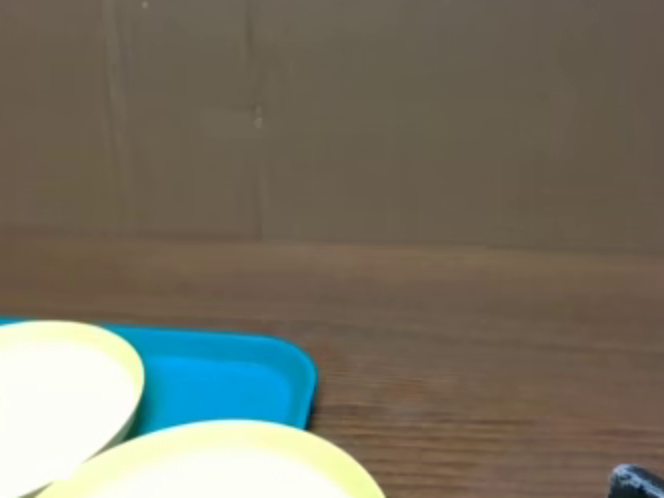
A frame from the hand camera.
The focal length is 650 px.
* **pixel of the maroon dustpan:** Not in this picture.
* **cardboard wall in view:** Yes.
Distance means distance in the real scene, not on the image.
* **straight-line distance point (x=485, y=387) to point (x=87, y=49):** 47.3 cm.
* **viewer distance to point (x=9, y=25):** 61.0 cm.
